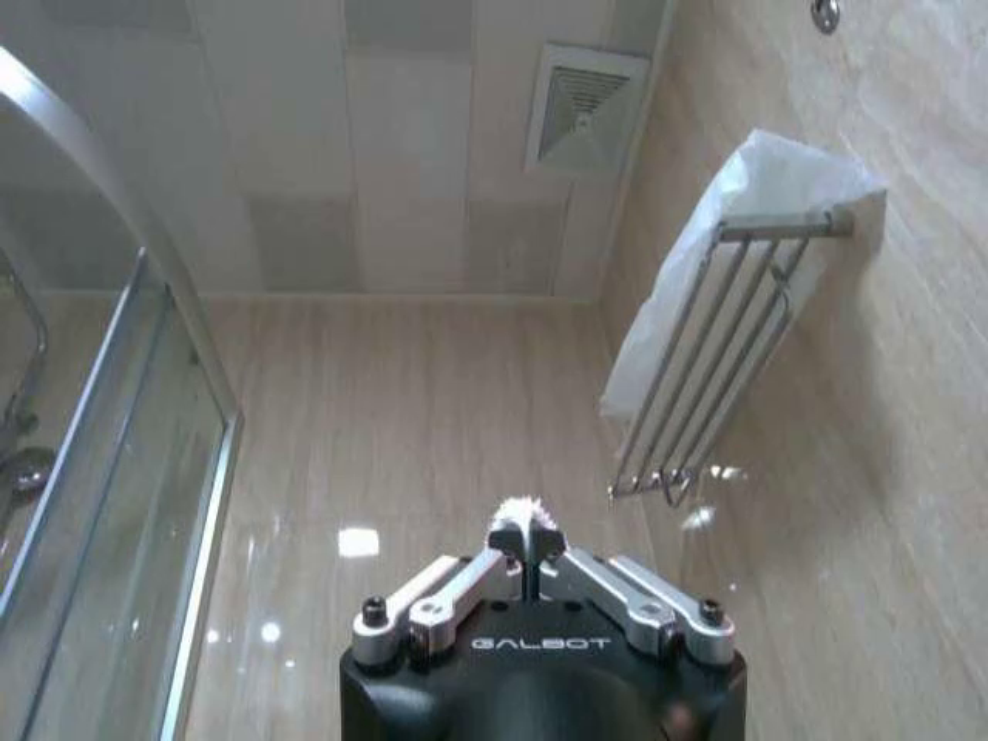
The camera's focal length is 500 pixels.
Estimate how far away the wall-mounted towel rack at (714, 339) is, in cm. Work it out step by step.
Real size ~ 54.0 cm
Endpoints: (615, 498), (794, 214)
Apparent size = sqrt((794 - 615)**2 + (498 - 214)**2) = 336 px
Depth = focal length * real size / apparent size = 500 * 54.0 / 336 = 80.4 cm
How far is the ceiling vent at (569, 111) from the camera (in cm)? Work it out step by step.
Real size ~ 27.2 cm
Endpoints: (533, 106), (633, 121)
Apparent size = sqrt((633 - 533)**2 + (121 - 106)**2) = 101 px
Depth = focal length * real size / apparent size = 500 * 27.2 / 101 = 134.7 cm
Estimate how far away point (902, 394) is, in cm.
61.4
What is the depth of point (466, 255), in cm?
152.7
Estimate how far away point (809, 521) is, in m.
0.768
